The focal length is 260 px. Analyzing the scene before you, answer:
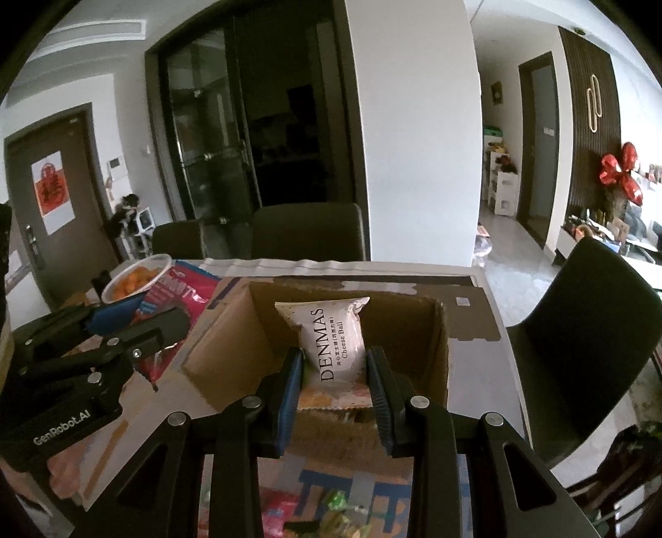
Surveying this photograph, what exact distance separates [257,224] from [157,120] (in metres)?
1.631

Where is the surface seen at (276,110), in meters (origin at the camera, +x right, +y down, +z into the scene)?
(-0.362, -1.093, 1.296)

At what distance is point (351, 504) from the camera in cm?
20.4

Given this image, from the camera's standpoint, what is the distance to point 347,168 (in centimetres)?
135.9

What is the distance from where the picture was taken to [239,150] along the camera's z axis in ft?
4.647

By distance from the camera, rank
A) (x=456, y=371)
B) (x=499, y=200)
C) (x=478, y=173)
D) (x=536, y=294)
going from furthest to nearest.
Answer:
(x=499, y=200)
(x=536, y=294)
(x=478, y=173)
(x=456, y=371)

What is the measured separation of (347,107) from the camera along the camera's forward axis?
1047 millimetres

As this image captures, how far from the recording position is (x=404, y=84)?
903 mm

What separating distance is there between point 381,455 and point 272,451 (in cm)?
15.6

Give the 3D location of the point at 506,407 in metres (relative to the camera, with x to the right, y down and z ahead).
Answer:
(0.239, 0.170, 0.267)

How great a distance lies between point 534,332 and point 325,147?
4.730 feet

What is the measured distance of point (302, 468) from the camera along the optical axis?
0.811 feet

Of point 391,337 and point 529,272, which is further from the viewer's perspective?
point 529,272

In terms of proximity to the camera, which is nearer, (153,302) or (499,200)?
(153,302)

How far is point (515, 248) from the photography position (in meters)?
2.098

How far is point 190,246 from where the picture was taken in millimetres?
831

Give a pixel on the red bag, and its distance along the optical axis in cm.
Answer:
[174, 290], 13.6 cm

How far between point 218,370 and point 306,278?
37.2cm
